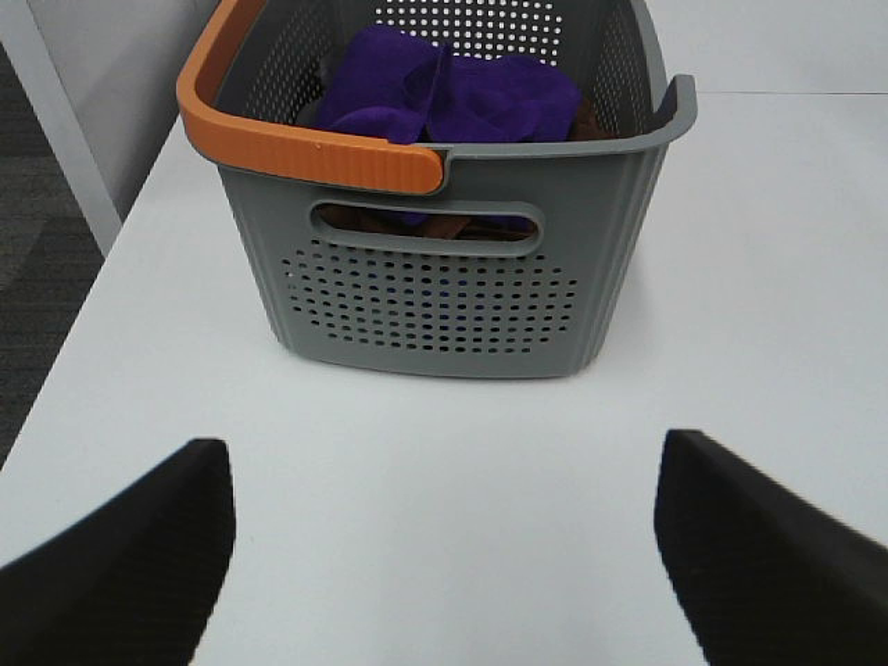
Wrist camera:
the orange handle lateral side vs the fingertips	left
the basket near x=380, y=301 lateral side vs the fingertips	left
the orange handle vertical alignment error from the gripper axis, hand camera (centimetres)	2.6 up
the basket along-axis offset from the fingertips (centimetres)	28.2
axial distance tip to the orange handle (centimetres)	23.3
